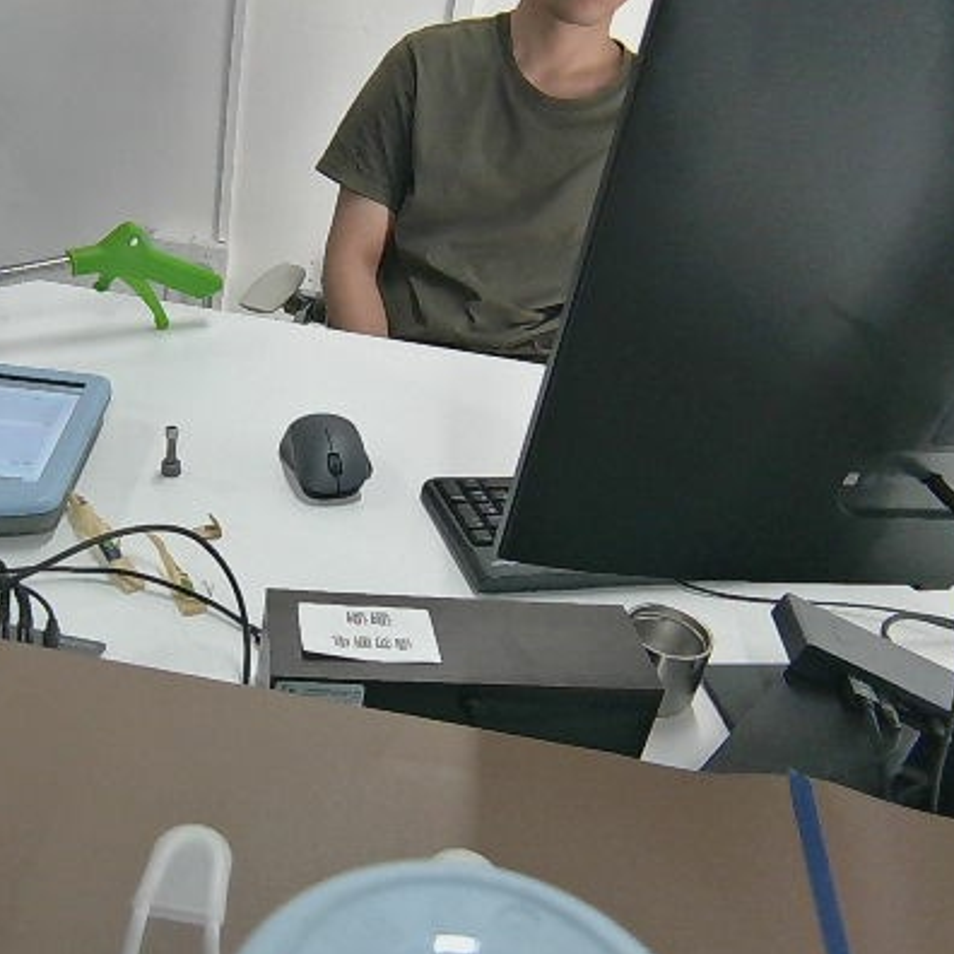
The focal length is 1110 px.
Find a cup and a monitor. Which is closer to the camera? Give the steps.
Cup: pixel (678, 642), depth ≈ 72.5 cm
Monitor: pixel (834, 304), depth ≈ 52.5 cm
Compare the depths: 52.5 < 72.5
Closer to the camera: monitor
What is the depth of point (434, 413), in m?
1.046
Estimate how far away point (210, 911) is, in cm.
25.1
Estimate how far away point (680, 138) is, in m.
0.473
